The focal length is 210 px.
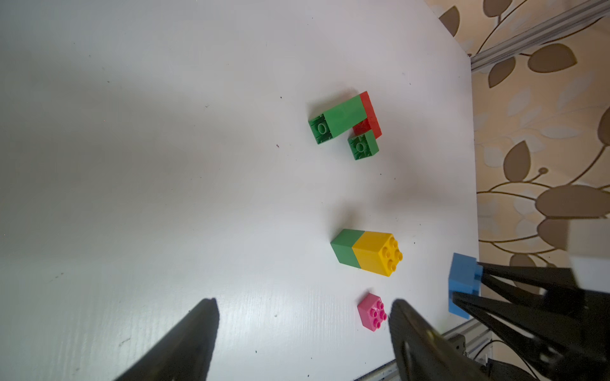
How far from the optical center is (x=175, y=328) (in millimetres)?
74

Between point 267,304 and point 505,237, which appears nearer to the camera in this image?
point 267,304

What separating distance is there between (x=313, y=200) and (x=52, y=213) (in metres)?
0.221

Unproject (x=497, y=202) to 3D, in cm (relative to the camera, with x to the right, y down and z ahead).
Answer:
(56.5, 3.3, 62.0)

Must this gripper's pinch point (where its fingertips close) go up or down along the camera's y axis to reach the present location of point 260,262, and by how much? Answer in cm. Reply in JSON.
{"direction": "down", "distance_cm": 2.1}

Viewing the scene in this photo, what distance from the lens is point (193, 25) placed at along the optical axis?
0.203 m

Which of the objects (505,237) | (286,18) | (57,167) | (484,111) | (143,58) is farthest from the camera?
(484,111)

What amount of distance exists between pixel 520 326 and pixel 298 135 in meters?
0.269

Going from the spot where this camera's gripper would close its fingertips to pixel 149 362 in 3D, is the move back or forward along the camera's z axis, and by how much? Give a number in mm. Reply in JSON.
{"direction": "back", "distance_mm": 34}

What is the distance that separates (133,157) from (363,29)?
37.8 centimetres

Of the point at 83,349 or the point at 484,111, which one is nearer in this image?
the point at 83,349

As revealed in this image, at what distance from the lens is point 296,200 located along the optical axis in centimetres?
25.5

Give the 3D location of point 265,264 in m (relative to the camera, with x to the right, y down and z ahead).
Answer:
(-0.041, 0.074, 0.227)

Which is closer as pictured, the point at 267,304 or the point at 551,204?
the point at 267,304

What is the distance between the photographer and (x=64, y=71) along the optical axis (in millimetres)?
152

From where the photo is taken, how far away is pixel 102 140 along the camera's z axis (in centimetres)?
16.0

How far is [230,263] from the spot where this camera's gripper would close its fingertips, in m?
0.133

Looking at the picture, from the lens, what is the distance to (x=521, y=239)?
1.870ft

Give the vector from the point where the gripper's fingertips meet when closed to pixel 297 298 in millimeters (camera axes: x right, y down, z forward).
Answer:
(-8, 66, 150)

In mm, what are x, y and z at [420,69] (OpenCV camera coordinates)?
(252, -247, 461)

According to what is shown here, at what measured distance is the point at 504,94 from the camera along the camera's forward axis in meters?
0.637

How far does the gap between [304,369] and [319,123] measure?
27.3 centimetres

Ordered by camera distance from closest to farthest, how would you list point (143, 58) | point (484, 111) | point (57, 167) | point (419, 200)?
point (57, 167)
point (143, 58)
point (419, 200)
point (484, 111)

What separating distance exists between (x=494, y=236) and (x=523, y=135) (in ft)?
0.910

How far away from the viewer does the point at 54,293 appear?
141 millimetres

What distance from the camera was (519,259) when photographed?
567 millimetres

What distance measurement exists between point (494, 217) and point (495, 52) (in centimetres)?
46.7
